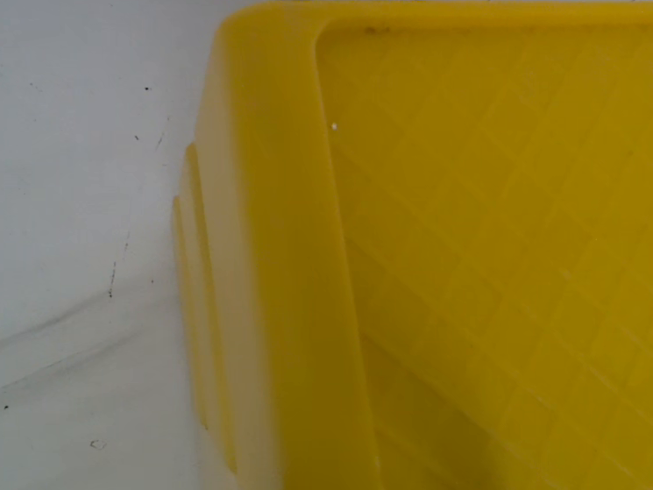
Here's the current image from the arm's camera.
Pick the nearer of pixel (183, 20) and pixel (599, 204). Pixel (599, 204)
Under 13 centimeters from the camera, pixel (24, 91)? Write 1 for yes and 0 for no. 0
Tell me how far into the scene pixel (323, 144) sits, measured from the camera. 8.8 centimeters
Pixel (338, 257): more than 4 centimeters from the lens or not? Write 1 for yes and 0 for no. 1
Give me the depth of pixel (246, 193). 8.7 centimeters
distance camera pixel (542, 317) 10.2 centimeters
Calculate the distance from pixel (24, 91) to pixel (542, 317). 27.3 centimeters
